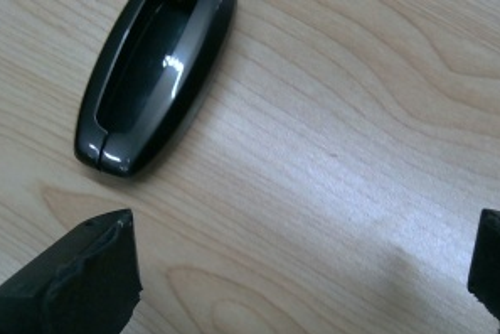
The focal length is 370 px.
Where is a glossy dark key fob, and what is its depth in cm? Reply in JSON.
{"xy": [167, 34], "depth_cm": 13.2}
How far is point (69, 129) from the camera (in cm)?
14.1
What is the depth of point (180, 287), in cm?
12.6
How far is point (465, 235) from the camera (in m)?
0.125
